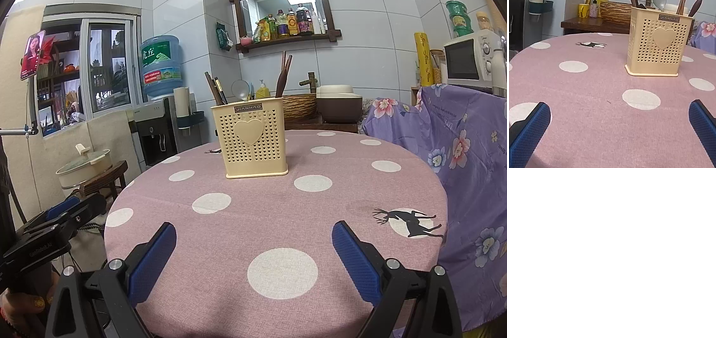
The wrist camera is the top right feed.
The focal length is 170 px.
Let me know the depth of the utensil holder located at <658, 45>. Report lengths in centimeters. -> approx. 37.1 centimeters
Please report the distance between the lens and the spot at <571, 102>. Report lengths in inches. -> approx. 11.1 inches
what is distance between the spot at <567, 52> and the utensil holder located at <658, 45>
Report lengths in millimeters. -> approx. 268 millimeters
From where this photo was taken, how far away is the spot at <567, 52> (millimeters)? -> approx. 490 millimeters
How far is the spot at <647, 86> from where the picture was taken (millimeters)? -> approx. 361 millimeters
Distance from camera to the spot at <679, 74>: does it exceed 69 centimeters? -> no
